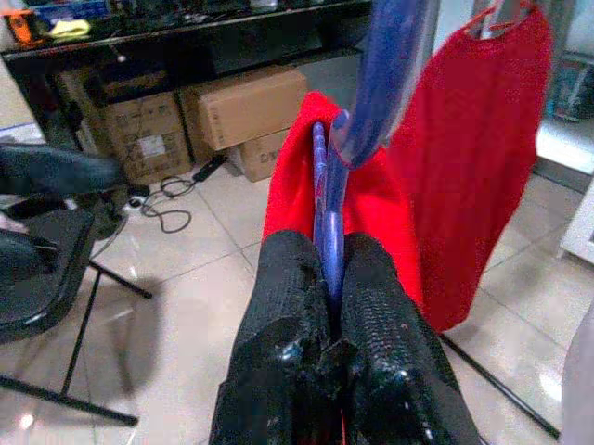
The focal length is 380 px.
From the viewpoint of this photo, the point at [22, 51] is 107.8cm away.
The picture puts the point at [161, 297] at a depth of 117.0cm.
Between the point at [391, 191] and the point at [450, 370], the more distant from the lens is the point at [391, 191].
The estimated depth of the point at [507, 303] from the camera is 107.9cm.
In camera coordinates, the point at [88, 34] has a depth of 120.7cm.
